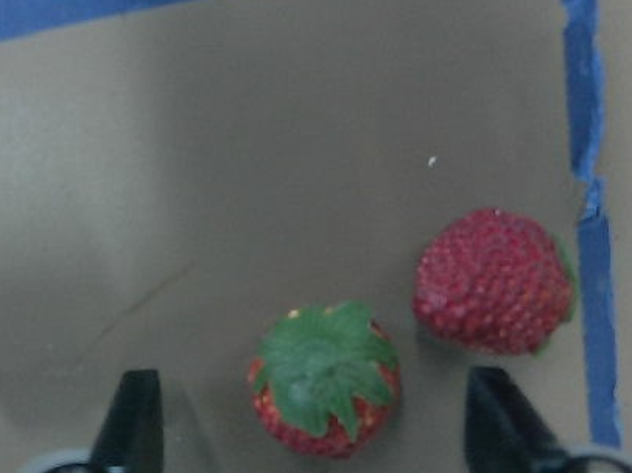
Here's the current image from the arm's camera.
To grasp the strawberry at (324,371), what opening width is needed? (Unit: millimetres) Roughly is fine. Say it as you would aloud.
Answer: Thirty millimetres.
